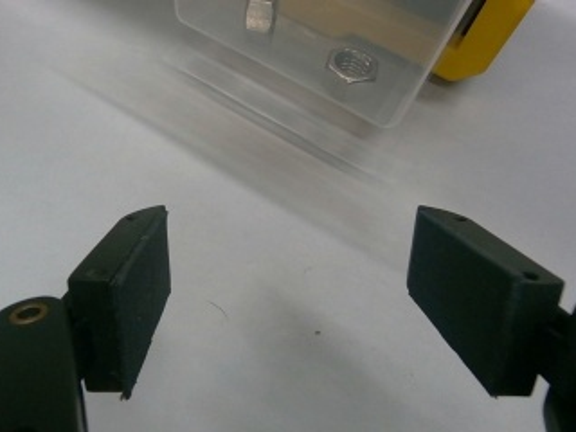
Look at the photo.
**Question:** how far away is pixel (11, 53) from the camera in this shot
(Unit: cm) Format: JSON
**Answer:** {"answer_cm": 18.5}

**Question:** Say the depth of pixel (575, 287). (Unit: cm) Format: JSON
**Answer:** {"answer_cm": 16.8}

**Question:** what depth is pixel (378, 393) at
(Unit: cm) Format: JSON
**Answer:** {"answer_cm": 13.2}

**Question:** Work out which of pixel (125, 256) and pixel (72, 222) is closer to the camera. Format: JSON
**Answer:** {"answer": "pixel (125, 256)"}

